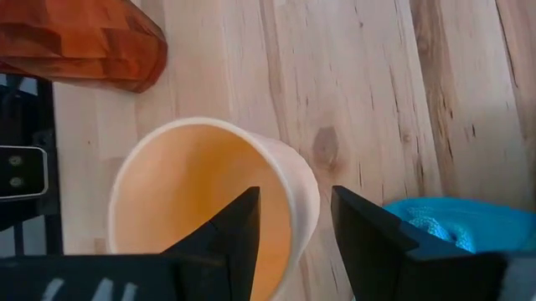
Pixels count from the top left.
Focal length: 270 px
how far do my fingers have to go to hit the cup at x=193, y=165, each way
1. 51 millimetres right, 2 millimetres up and 28 millimetres forward
2. 51 millimetres left, 2 millimetres up and 28 millimetres forward
2
Lateral shift needed to align the end effector with the turquoise cloth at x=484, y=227?
1. 103 millimetres right
2. 103 millimetres left
1
What forward advance puts the fingertips level with the turquoise cloth?
1. 5 millimetres
2. 27 millimetres
3. 15 millimetres
4. 9 millimetres
2
